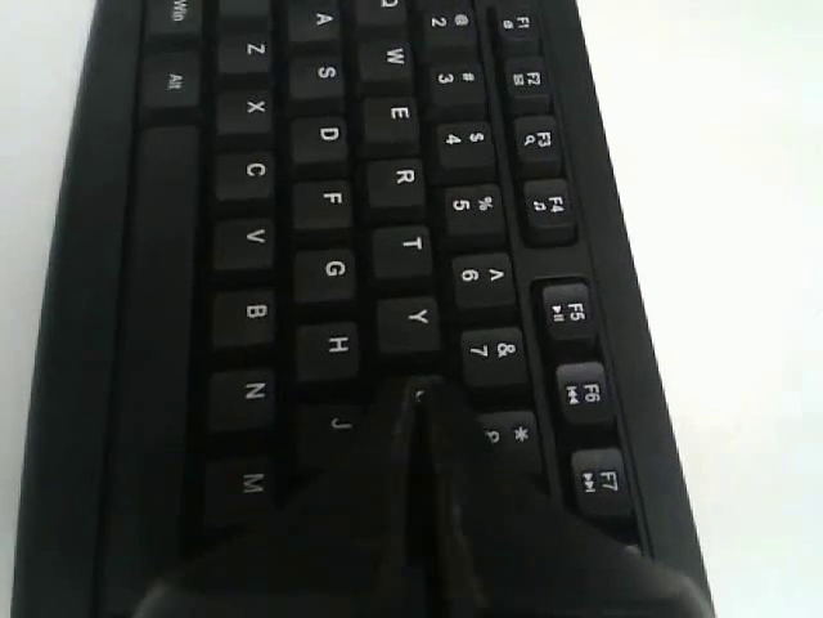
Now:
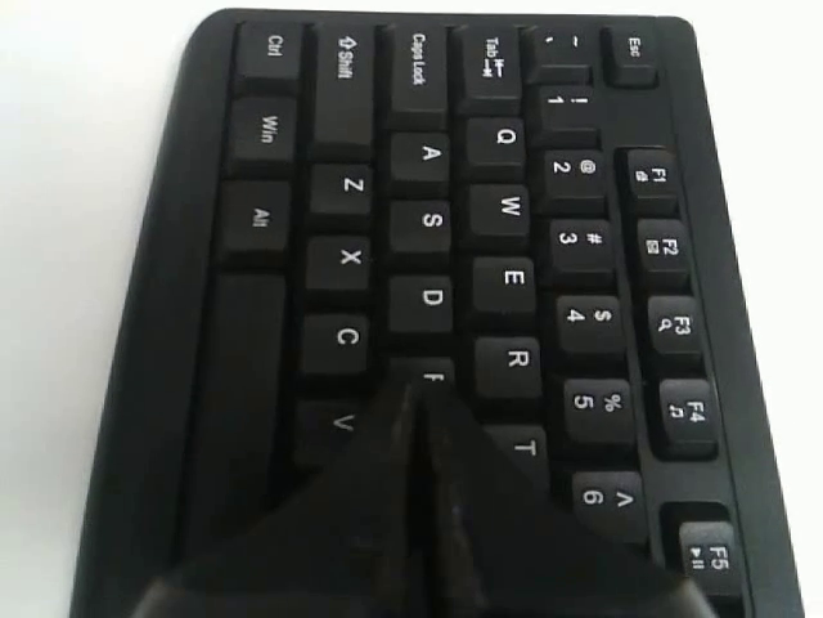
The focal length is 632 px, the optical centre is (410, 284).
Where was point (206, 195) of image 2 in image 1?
[127, 71]
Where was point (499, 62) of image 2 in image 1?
out of view
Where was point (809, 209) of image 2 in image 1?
[665, 53]
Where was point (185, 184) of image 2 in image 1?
[109, 65]
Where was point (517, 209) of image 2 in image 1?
[400, 59]
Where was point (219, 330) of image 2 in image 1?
[143, 175]
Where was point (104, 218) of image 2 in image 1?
[43, 108]
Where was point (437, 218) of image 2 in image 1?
[330, 71]
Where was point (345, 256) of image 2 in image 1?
[250, 108]
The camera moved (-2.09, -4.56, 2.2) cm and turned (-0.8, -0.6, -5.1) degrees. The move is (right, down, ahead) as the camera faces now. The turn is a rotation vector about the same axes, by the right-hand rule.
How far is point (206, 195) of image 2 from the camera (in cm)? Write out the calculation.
In image 1: (127, 71)
Lens distortion: small
Without the rotation = (127, 71) rotated by (0.8, 0.6, 5.1) degrees = (154, 38)
Parallax in y = 38 - 195 = -157 px
Pixels from centre = 38 - 284 = -246 px
Depth = (focal length · move down - pixels from centre · move ahead) / parallax = (632 · (-4.56) - (-246) · 2.2) / (-157) = (-2881.92 - (-541.2)) / (-157) = -2340.72 / (-157) = 14.9 cm
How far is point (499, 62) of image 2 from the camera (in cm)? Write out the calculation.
In image 1: out of view, so can't triangulate
Estimated depth ≈ 16.5 cm
